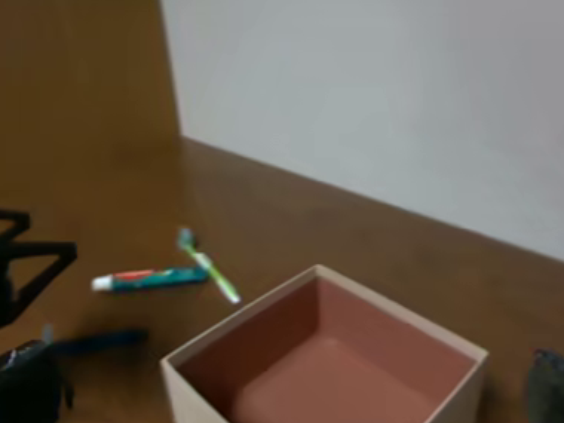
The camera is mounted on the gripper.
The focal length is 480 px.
Guess how far the spot at 247,71 is from the lens.
A) 42.7 centimetres
B) 93.6 centimetres
B)
Tell me how far it is between the spot at 411,166 and the spot at 496,14.
A) 2.5 centimetres
B) 25.0 centimetres
C) 5.3 centimetres
D) 11.6 centimetres
B)
Which is nearer to the camera, would you say: the spot at 529,20 or the spot at 333,256?
A) the spot at 529,20
B) the spot at 333,256
A)
Using depth, how far is the spot at 64,397 from the spot at 247,71?
A) 33.6 centimetres
B) 17.1 centimetres
C) 66.0 centimetres
C)
Which one is less deep in the scene, the spot at 64,397 or the spot at 468,275?
A) the spot at 64,397
B) the spot at 468,275
A)
